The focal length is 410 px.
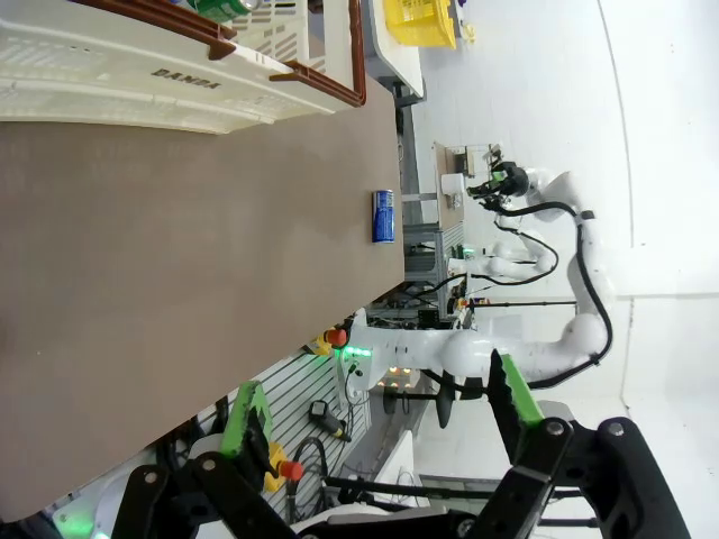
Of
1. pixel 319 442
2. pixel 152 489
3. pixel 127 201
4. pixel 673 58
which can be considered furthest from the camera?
pixel 673 58

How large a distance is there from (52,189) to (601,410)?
16.230 feet

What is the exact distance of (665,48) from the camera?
9.956 ft

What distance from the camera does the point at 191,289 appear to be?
0.461 metres

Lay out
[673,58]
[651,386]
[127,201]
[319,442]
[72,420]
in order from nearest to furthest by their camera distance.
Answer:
[72,420] → [127,201] → [319,442] → [673,58] → [651,386]

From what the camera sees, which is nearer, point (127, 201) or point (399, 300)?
point (127, 201)

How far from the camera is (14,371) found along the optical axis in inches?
9.73

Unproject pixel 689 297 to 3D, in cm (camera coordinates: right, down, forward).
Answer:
(366.9, 23.6, 349.0)

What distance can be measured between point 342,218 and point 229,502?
784 mm

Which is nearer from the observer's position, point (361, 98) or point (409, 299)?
point (361, 98)

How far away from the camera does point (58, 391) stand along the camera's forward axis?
0.290m

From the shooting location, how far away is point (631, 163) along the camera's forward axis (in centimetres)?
353.8

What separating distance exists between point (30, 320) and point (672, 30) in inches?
211.27

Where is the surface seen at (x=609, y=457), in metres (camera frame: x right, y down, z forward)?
(0.073, 0.053, 0.095)

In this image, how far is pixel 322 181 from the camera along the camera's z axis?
0.766 metres

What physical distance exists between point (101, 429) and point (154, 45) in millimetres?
350

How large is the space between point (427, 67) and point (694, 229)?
3.559 meters

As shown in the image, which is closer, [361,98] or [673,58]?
[361,98]

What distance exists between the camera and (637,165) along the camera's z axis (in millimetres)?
3517

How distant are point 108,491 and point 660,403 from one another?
510.3 centimetres

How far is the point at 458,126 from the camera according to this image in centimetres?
427.7

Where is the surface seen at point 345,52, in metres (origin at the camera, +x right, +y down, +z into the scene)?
(-0.018, -0.255, 0.416)

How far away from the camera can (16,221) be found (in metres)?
0.252
